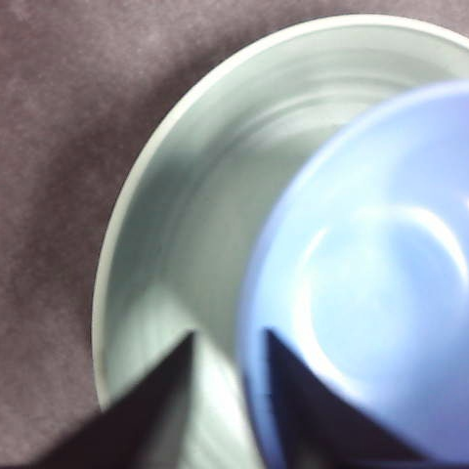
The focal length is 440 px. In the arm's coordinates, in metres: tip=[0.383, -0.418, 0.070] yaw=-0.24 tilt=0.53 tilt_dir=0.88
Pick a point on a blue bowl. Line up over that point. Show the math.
Blue bowl: at (393, 273)
Going straight down, the gripper lands at: (235, 341)
Error right in the image: about 0.064 m
Error up in the image: about 0.019 m
Image right, in the arm's axes = (cos(yaw), sin(yaw)) = (cos(-0.24), sin(-0.24)) = (0.971, -0.238)
Image up, in the arm's axes = (-sin(yaw), cos(yaw)) = (0.238, 0.971)
Move = error right * image right + error up * image up = 0.064 * (0.971, -0.238) + 0.019 * (0.238, 0.971) = (0.067, 0.003) m
Target = tip + move = (0.383, -0.418) + (0.067, 0.003) = (0.450, -0.415) m
Distance to move = sqrt(0.067^2 + 0.003^2) = 0.067 m
Lined up before the move (within 0.02 m)? 0.067 >= 0.02, so no
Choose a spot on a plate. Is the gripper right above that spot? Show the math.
Plate: at (203, 185)
Going straight down, the gripper lands at: (235, 341)
Error right in the image: about -0.003 m
Error up in the image: about 0.051 m
Image right, in the arm's axes = (cos(yaw), sin(yaw)) = (cos(-0.24), sin(-0.24)) = (0.971, -0.238)
Image up, in the arm's axes = (-sin(yaw), cos(yaw)) = (0.238, 0.971)
Move = error right * image right + error up * image up = -0.003 * (0.971, -0.238) + 0.051 * (0.238, 0.971) = (0.009, 0.050) m
Target = tip + move = (0.383, -0.418) + (0.009, 0.050) = (0.392, -0.368) m
Distance to move = sqrt(0.009^2 + 0.050^2) = 0.051 m
Lined up (within 0.02 m)? 0.051 >= 0.02, so no
